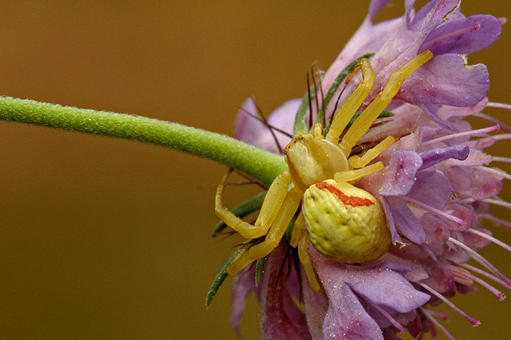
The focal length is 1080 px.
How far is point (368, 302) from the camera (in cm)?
4.5
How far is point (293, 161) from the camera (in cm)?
4.7
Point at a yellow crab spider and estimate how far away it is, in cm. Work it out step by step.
Pixel: (326, 188)
Edges: (235, 273), (427, 50)
Apparent span = sqrt((427 - 235)^2 + (273 - 50)^2) = 294 px
Real span ≈ 1.3 cm
Distance from the camera = focal length * real span / apparent span = 1080 * 1.3 / 294 = 4.8 cm
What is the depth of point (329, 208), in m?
0.045
